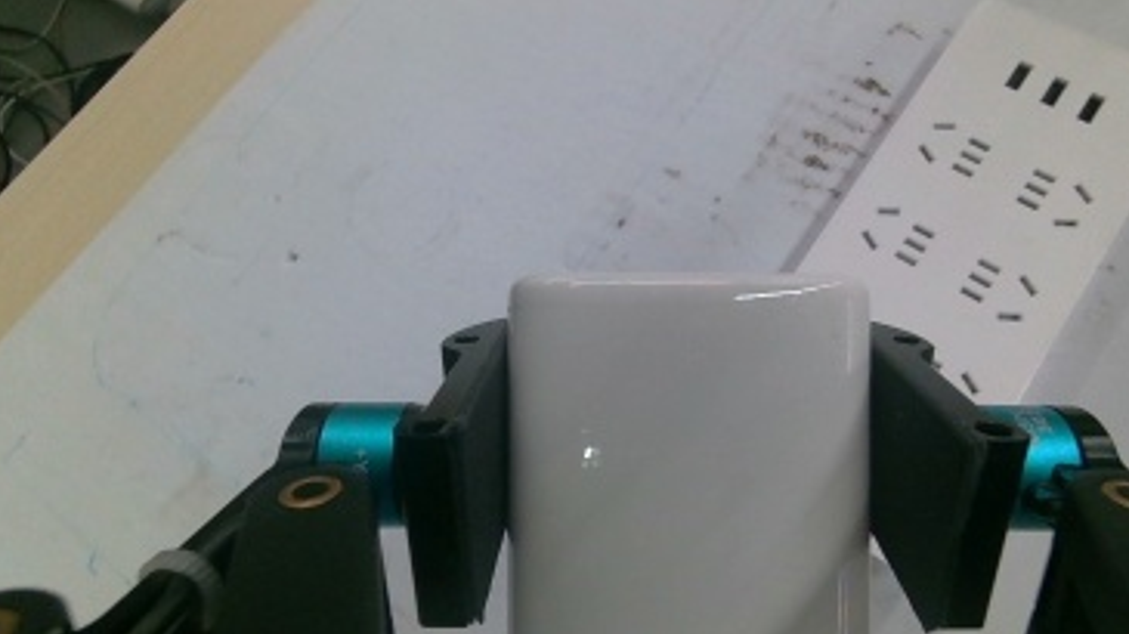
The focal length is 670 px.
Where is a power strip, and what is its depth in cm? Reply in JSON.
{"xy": [994, 196], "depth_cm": 24.0}
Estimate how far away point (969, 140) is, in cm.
24.7
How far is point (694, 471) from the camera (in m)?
0.088
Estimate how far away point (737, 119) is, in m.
0.292
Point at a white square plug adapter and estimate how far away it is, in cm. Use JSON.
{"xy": [691, 465], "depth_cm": 8.8}
